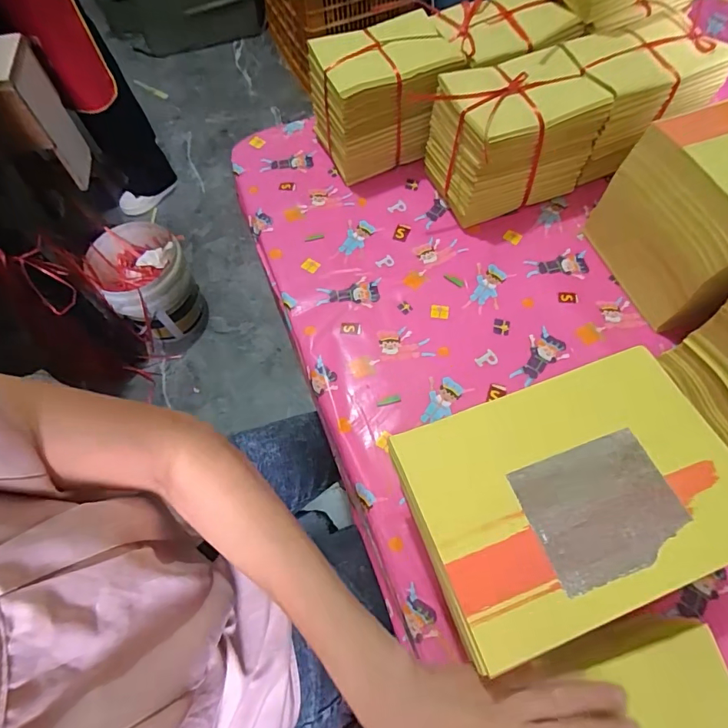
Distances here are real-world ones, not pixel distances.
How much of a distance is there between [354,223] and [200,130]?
5.245 feet

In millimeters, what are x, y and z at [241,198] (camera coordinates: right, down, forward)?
(-170, -230, 642)

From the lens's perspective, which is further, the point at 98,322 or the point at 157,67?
the point at 157,67

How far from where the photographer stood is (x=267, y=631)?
18.03 inches

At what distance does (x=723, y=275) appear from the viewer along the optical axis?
417 millimetres

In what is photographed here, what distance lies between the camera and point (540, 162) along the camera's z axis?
21.24 inches

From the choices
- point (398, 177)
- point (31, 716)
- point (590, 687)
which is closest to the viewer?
point (31, 716)

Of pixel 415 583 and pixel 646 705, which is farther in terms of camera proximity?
pixel 415 583

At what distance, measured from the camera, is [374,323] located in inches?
21.14

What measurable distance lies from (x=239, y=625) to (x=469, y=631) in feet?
0.81

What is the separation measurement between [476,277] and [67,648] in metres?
0.50

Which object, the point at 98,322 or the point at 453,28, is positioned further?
the point at 98,322

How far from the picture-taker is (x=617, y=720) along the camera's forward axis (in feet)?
0.98

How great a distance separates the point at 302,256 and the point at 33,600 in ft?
1.48

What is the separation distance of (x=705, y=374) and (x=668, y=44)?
406 mm

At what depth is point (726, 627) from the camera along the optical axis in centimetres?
38.4

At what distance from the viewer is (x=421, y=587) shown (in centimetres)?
40.8

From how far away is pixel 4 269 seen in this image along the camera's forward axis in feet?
3.31

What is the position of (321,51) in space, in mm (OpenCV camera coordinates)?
(-55, -403, 593)

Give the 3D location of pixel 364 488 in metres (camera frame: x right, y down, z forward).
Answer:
(0.000, 0.121, 0.452)

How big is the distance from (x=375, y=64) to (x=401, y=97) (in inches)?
1.86

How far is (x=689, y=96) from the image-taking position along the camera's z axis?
54.5 cm

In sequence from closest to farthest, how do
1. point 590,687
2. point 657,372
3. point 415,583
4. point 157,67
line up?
point 590,687, point 657,372, point 415,583, point 157,67
